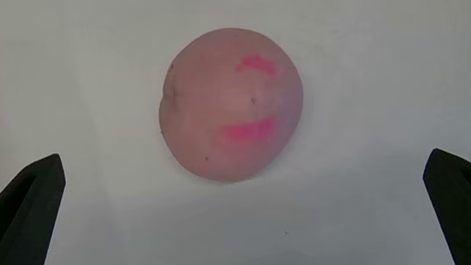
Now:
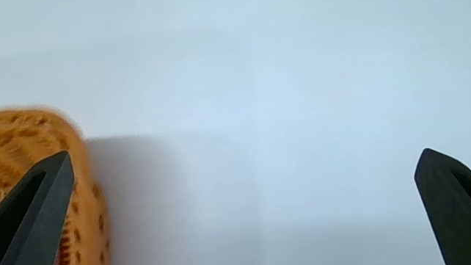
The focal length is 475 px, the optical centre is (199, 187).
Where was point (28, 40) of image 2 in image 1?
out of view
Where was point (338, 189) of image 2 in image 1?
hidden
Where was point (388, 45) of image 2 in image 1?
out of view
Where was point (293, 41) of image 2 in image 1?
out of view
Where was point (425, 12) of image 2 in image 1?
out of view
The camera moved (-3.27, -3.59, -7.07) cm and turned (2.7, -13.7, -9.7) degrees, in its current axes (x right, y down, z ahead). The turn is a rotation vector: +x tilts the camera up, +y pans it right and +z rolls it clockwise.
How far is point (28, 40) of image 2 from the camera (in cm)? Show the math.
In image 1: out of view, so can't triangulate
Estimated depth ≈ 37.8 cm
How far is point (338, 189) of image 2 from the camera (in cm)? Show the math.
In image 1: hidden, so can't triangulate
Estimated depth ≈ 31.6 cm
